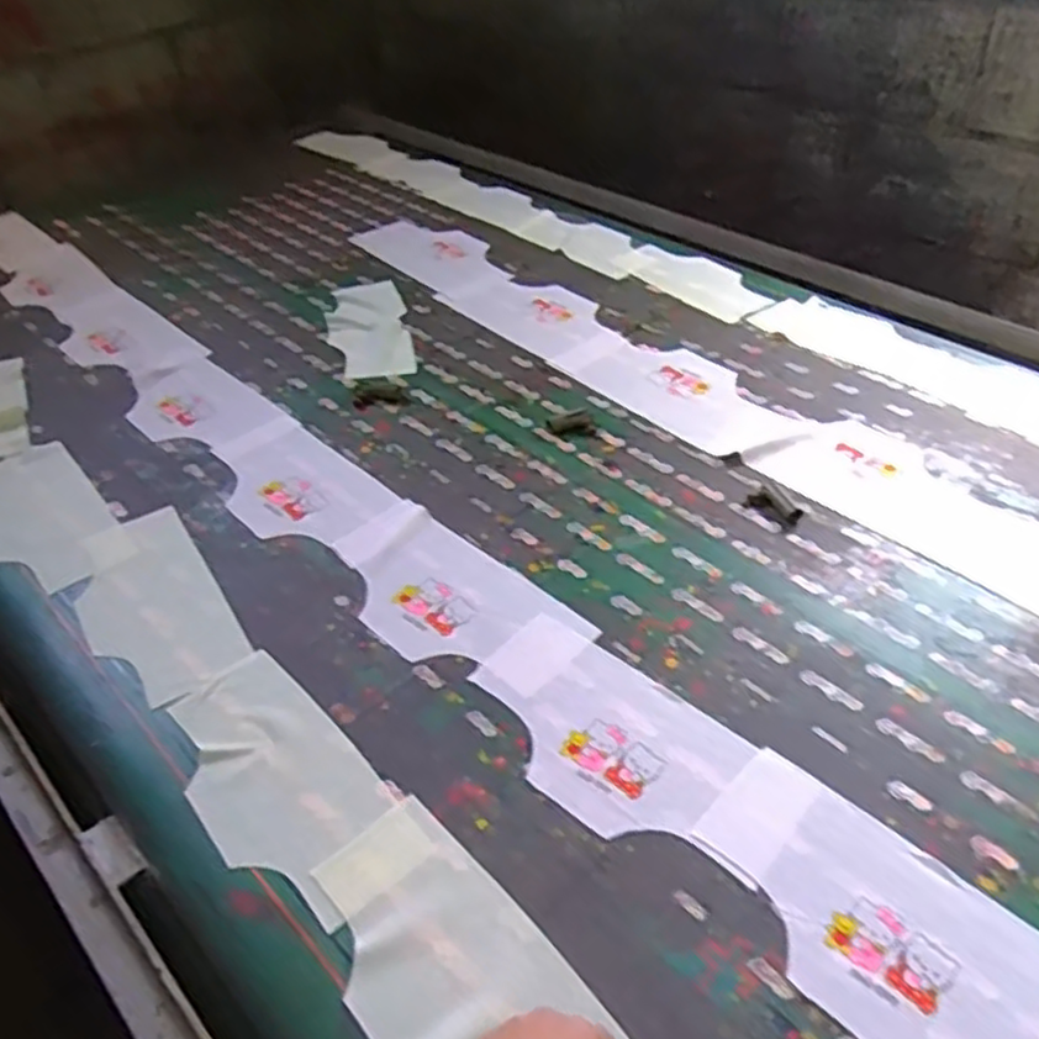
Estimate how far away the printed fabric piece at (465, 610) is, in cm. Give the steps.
Opposite edges: (346, 535), (555, 676)
Actual span ≈ 26.4 cm
Span in the image = √((555 - 346)² + (676 - 535)²) = 252 px
Focal length ≈ 850 px
Depth = focal length · actual span / span in the image = 850 · 26.4 / 252 = 89.0 cm
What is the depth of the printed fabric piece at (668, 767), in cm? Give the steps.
Opposite edges: (478, 665), (779, 851)
Actual span ≈ 31.2 cm
Span in the image = √((779 - 478)² + (851 - 665)²) = 354 px
Depth = focal length · actual span / span in the image = 850 · 31.2 / 354 = 74.9 cm
